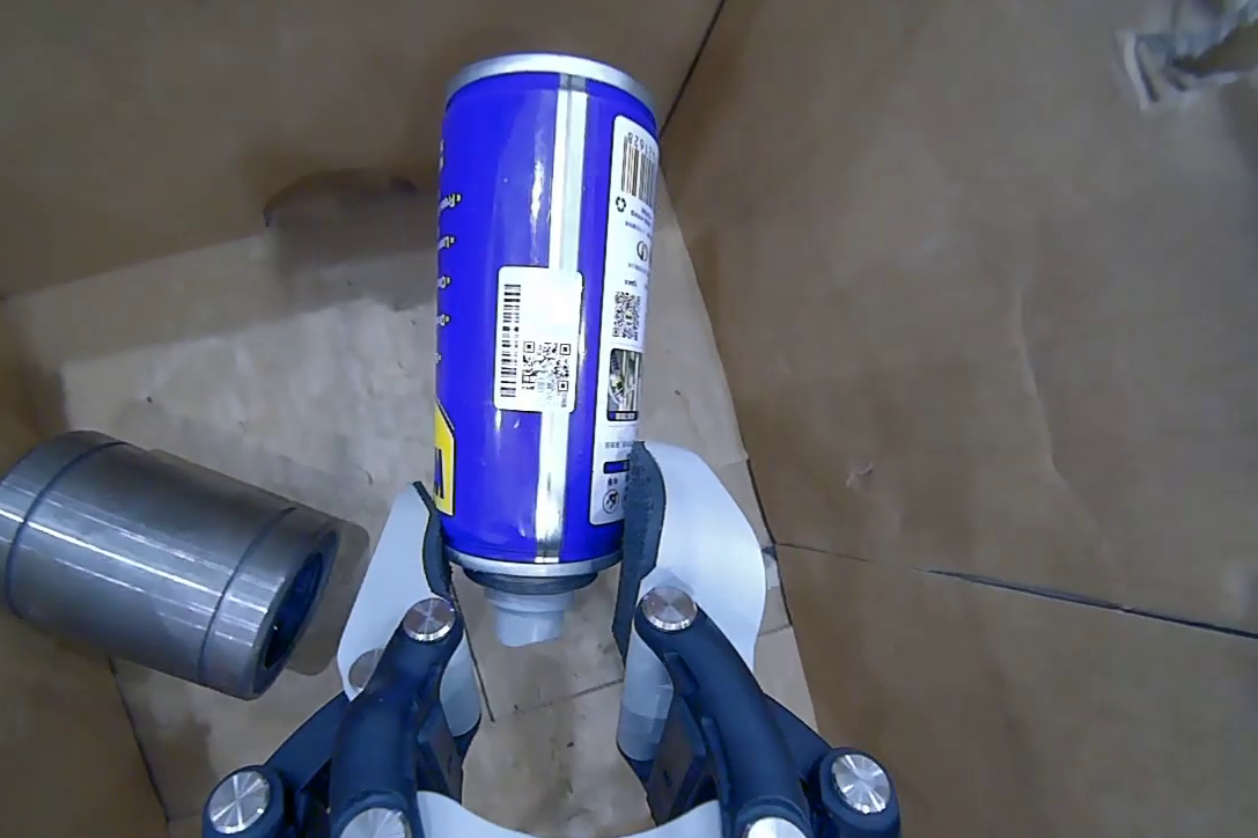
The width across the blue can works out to 1.6 inches.
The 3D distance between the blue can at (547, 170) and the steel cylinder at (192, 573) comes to 4.7 inches.
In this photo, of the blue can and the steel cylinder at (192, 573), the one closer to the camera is the blue can.
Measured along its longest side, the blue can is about 4.3 inches.
